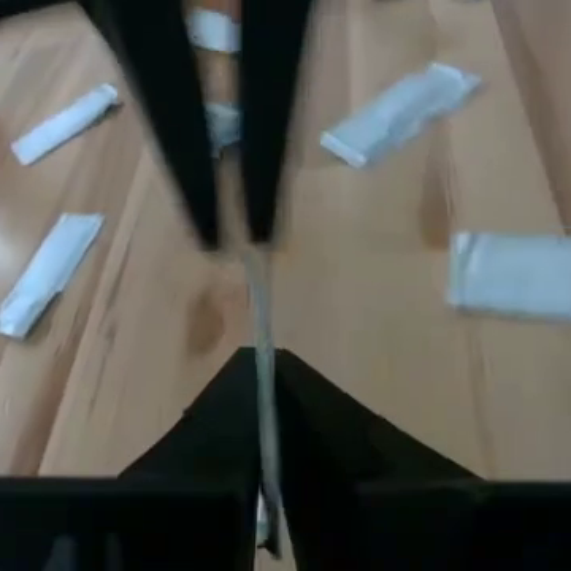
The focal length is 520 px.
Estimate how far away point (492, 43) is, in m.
0.312
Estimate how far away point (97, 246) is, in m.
0.298
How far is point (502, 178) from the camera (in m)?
0.247
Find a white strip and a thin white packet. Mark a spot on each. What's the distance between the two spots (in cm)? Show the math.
White strip: at (62, 251), depth ~ 30.4 cm
Thin white packet: at (432, 92), depth ~ 29.9 cm
Gap in the image plane ~ 23.6 cm
Depth gap = 30.4 - 29.9 = 0.5 cm
Distance = sqrt(gap in the image plane**2 + depth gap**2) = sqrt(23.6**2 + 0.5**2) = 23.6 cm
